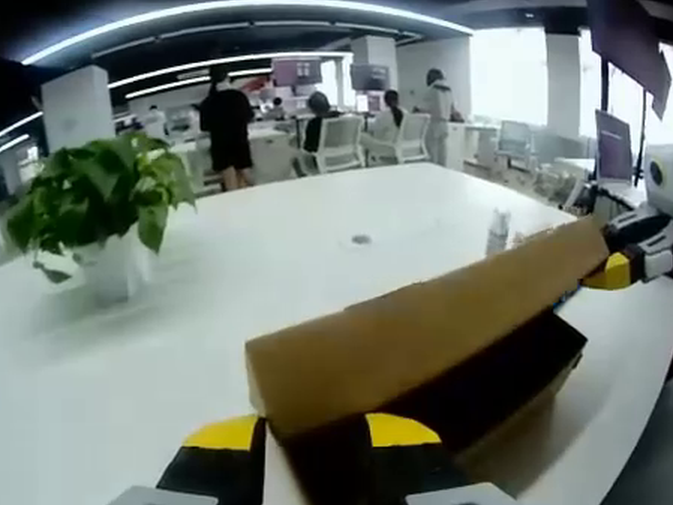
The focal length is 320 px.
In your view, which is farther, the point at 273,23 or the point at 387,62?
the point at 387,62

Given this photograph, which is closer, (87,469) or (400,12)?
(87,469)

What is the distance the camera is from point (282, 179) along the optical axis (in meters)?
3.182

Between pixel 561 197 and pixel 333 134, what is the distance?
205.6cm

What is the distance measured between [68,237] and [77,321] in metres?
0.176

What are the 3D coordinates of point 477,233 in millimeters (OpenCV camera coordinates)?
(323, -48, 675)

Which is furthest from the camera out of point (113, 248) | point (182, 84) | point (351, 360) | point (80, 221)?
point (182, 84)

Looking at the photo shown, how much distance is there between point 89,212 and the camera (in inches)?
13.93

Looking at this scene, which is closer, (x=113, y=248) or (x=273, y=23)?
(x=113, y=248)

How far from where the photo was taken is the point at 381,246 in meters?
0.625

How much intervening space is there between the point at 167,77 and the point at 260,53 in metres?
1.974

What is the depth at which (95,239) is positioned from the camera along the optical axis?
0.379 meters

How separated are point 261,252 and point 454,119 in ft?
15.408

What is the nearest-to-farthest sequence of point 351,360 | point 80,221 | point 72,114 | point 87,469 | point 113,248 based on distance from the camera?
point 351,360 < point 87,469 < point 80,221 < point 113,248 < point 72,114

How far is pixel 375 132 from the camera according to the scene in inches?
130.81

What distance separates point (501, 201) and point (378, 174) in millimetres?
464

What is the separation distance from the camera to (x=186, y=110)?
17.596ft

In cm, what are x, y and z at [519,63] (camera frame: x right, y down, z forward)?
(306.9, -316.5, 391.3)

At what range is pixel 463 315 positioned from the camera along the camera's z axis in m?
0.128

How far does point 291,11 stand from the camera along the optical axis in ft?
13.059

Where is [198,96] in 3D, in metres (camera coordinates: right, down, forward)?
(-2.814, -3.344, 5.638)

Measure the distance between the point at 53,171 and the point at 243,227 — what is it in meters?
0.477

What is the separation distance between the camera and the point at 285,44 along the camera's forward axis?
5533 millimetres
